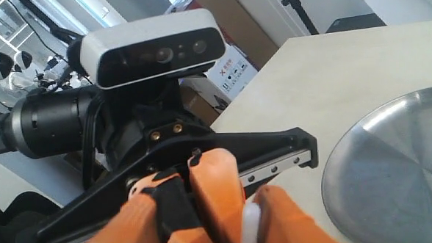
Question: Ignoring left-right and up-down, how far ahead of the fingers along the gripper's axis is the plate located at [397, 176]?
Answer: About 12.5 inches.

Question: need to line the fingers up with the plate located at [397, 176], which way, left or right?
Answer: Right.

